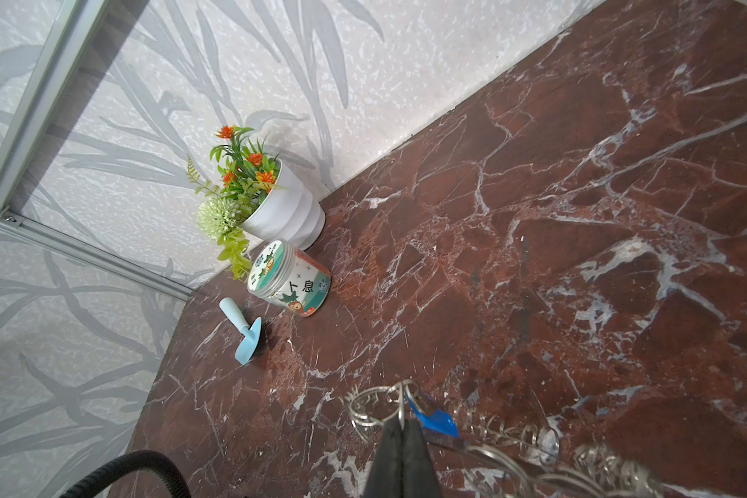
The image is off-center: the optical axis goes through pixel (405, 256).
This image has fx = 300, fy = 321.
In the camera's frame, with x right, y down, z forward, what is the (x, y, z) position of the patterned jar in mm?
Answer: [-145, 24, 404]
Where in 3D space is the white flowerpot, relative to the camera? Use the camera axes x right, y down, z forward and give the answer in mm.
Answer: [-177, -78, 483]
